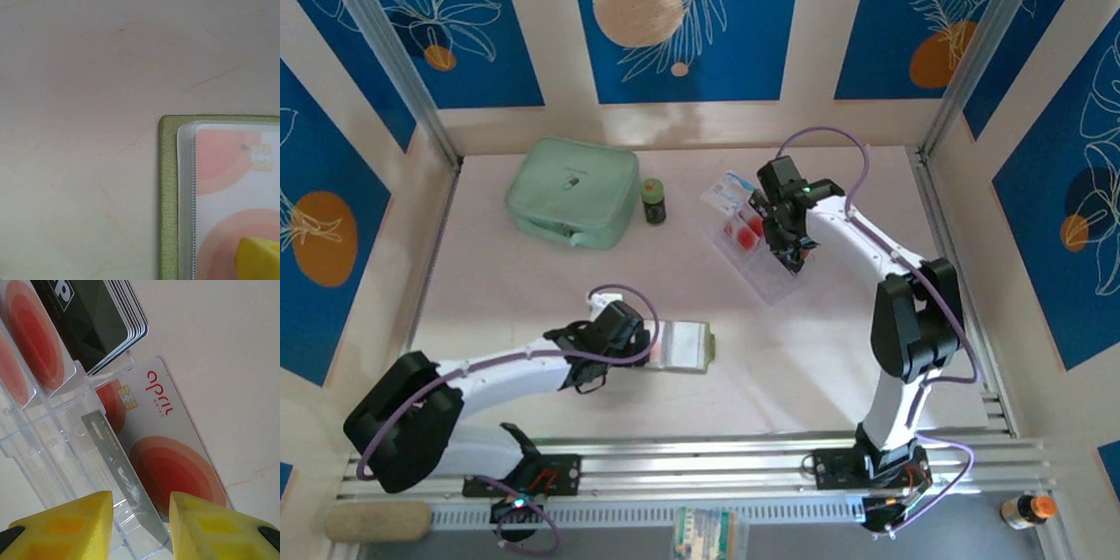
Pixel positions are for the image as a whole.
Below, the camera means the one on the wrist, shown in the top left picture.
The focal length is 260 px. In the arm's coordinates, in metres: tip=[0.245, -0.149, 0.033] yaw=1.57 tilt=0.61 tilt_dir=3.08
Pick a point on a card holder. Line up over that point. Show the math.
Card holder: at (168, 215)
Going straight down, the gripper lands at: (105, 242)
Gap right in the image ≈ 0.027 m
Gap up in the image ≈ 0.012 m
Image right, in the arm's axes = (cos(yaw), sin(yaw)) = (cos(1.57), sin(1.57)) = (0.001, 1.000)
Image up, in the arm's axes = (-sin(yaw), cos(yaw)) = (-1.000, 0.001)
Move = gap right × image right + gap up × image up = 0.027 × (0.001, 1.000) + 0.012 × (-1.000, 0.001) = (-0.012, 0.027) m
New position = tip + move = (0.245, -0.149) + (-0.012, 0.027) = (0.233, -0.122) m
Distance to move = √((-0.012)² + 0.027²) = 0.030 m
Lined up already (within 0.02 m)? 0.030 ≥ 0.02, so no
